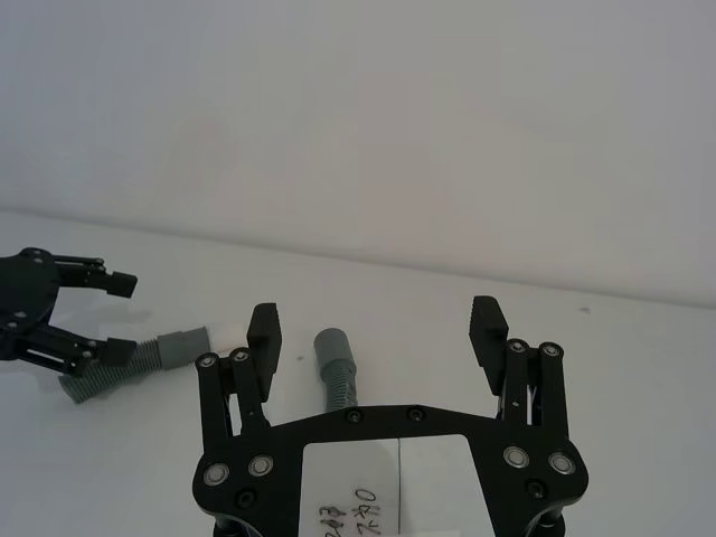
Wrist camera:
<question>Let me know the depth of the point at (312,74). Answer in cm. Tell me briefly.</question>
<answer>The distance from the camera to the point at (312,74) is 36.1 cm.</answer>
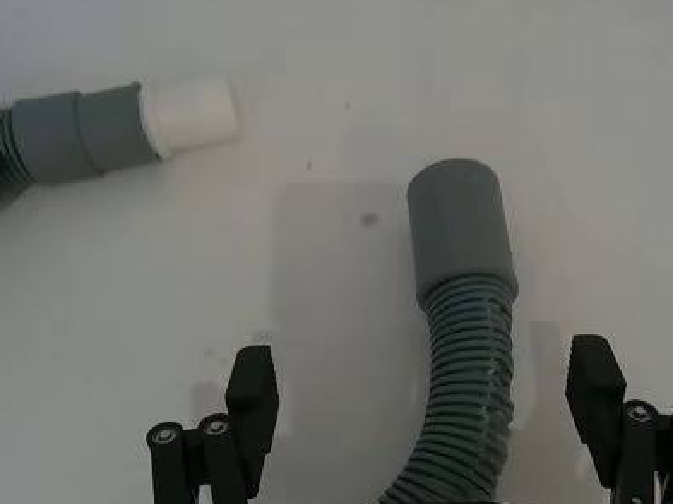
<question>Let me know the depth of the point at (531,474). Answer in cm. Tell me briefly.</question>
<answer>The distance from the camera to the point at (531,474) is 14.8 cm.</answer>
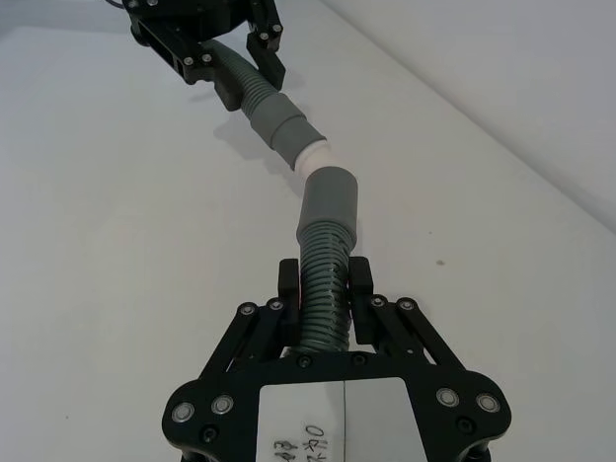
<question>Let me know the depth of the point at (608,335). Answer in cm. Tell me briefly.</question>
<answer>The distance from the camera to the point at (608,335) is 22.6 cm.</answer>
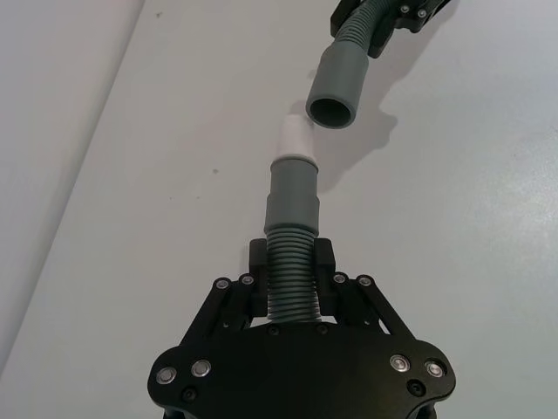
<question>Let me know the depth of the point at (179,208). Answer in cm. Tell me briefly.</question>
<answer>The distance from the camera to the point at (179,208) is 28.5 cm.</answer>
